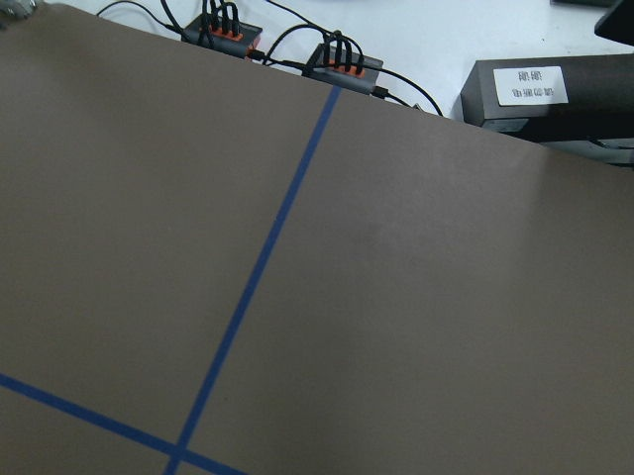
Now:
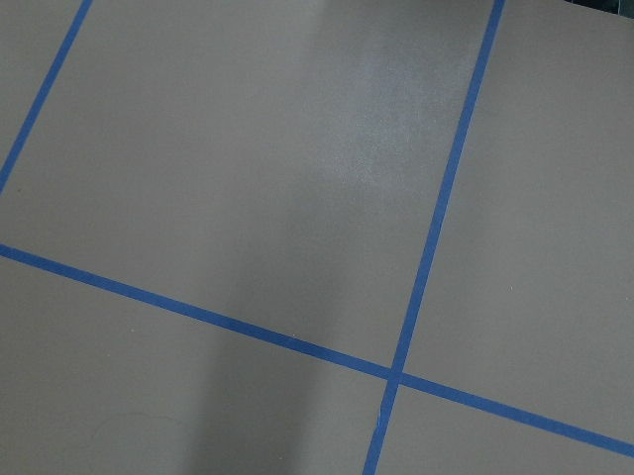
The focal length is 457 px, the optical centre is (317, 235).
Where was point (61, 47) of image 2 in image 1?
[265, 245]
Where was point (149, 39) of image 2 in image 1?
[353, 240]
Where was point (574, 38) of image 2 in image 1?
out of view
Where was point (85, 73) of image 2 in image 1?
[291, 276]
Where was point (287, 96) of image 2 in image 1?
[500, 309]
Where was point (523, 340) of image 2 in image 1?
out of view
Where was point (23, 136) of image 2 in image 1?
[230, 342]
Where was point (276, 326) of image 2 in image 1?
out of view
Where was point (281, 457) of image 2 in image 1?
out of view
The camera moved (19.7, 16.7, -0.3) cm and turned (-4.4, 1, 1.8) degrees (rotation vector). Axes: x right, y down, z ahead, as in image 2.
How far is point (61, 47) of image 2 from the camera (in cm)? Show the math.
Match in image 1: (265, 245)
Lens distortion: small
With the camera's turn undone = (265, 245) rotated by (4.4, -1, -1.8) degrees = (257, 212)
Shift in x = 257 - 61 = 196 px
Pixels from centre = 257 - 317 = -60 px
Depth = (focal length * move right - pixels from centre * move ahead) / shift = (457 * 19.7 - (-60) * (-0.3)) / 196 = (9002.9 - 18) / 196 = 8984.9 / 196 = 45.8 cm
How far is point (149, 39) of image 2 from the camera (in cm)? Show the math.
Match in image 1: (353, 240)
Lens distortion: small
With the camera's turn undone = (353, 240) rotated by (4.4, -1, -1.8) degrees = (345, 204)
Shift in x = 345 - 149 = 196 px
Pixels from centre = 345 - 317 = 28 px
Depth = (focal length * move right - pixels from centre * move ahead) / shift = (457 * 19.7 - 28 * (-0.3)) / 196 = (9002.9 - (-8.4)) / 196 = 9011.3 / 196 = 46.0 cm
